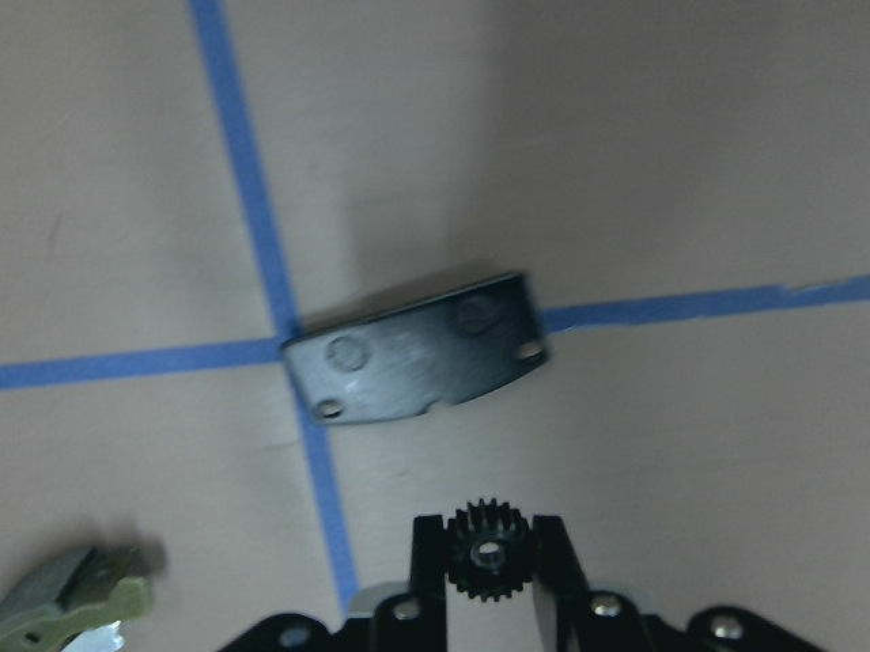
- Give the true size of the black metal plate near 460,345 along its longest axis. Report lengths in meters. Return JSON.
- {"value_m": 0.084}
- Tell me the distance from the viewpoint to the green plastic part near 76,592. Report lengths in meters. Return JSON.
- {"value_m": 0.232}
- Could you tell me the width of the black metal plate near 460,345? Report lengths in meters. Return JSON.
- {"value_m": 0.037}
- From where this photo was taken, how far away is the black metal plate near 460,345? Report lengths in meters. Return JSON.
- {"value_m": 0.214}
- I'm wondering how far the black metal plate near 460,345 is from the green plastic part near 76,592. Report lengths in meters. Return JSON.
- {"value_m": 0.170}
